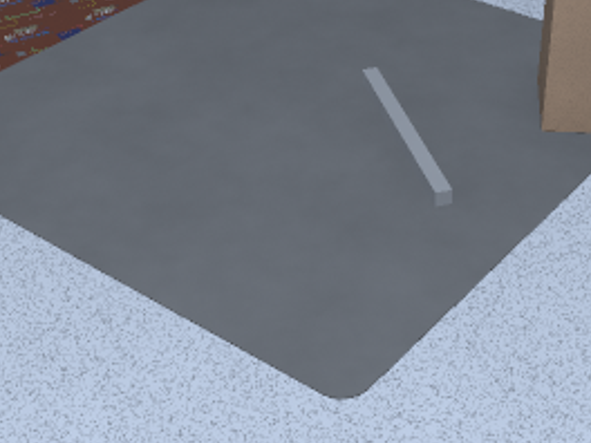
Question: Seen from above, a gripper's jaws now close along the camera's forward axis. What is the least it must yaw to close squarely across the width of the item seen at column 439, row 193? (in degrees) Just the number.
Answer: 76

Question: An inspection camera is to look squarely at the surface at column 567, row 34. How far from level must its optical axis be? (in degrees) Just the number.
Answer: 0

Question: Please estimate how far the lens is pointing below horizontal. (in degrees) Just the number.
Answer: 37

